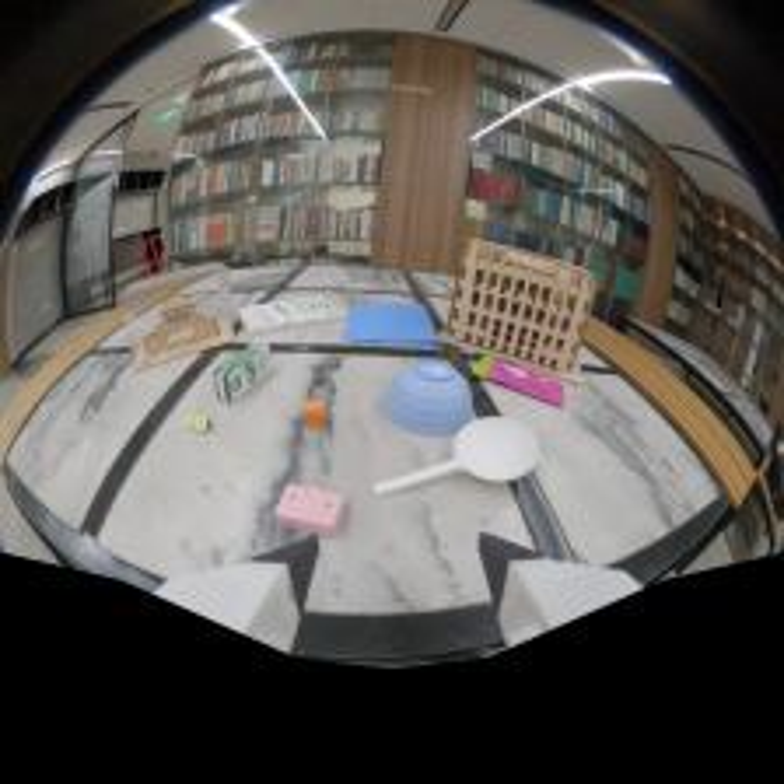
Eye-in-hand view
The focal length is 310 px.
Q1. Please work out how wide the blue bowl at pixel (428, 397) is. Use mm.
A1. 129 mm

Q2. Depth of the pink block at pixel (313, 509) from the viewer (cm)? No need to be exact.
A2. 29 cm

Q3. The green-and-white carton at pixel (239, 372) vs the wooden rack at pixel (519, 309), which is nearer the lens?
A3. The green-and-white carton

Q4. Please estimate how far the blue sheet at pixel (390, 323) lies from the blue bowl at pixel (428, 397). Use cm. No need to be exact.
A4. 42 cm

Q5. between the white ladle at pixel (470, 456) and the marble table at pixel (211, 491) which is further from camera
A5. The white ladle

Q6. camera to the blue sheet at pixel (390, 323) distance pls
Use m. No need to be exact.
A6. 0.81 m

